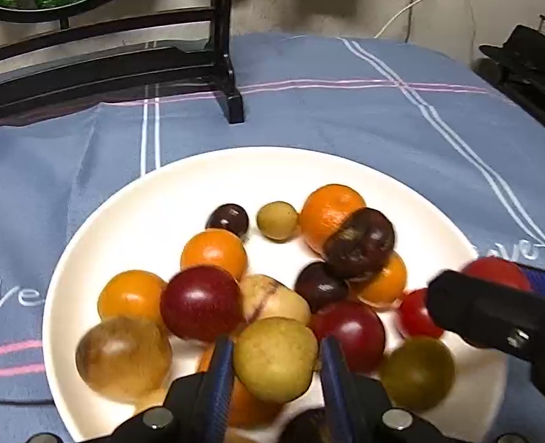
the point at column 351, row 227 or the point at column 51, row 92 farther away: The point at column 51, row 92
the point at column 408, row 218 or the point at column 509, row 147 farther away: The point at column 509, row 147
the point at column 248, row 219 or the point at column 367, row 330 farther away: The point at column 248, row 219
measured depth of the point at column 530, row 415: 17.0 cm
